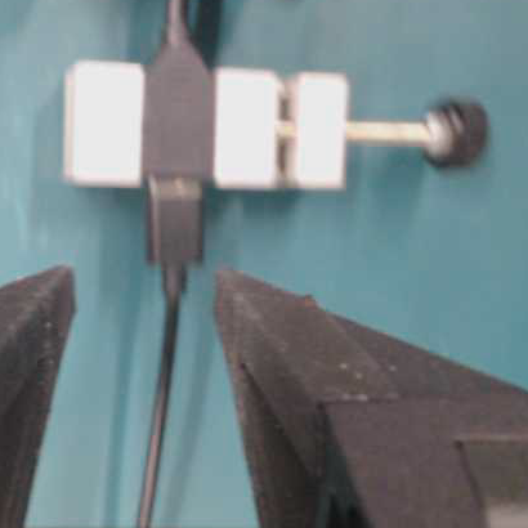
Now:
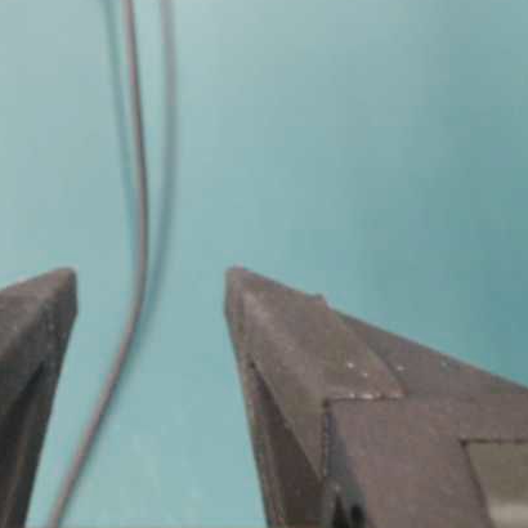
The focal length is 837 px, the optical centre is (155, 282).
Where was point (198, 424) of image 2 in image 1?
out of view
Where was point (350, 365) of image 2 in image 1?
on the gripper
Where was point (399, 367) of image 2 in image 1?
on the gripper
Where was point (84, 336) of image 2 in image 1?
out of view
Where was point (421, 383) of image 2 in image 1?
on the gripper
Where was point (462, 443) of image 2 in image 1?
on the gripper
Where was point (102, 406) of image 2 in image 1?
out of view
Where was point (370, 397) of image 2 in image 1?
on the gripper
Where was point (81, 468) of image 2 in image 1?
out of view
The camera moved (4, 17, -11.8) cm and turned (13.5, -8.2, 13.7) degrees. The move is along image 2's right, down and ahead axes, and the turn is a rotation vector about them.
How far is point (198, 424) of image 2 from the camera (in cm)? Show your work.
Same point in image 1: out of view, so can't triangulate
Depth ≈ 28.9 cm
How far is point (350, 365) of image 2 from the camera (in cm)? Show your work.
Same point in image 1: it moves with the camera, so can't triangulate
Depth ≈ 9.2 cm
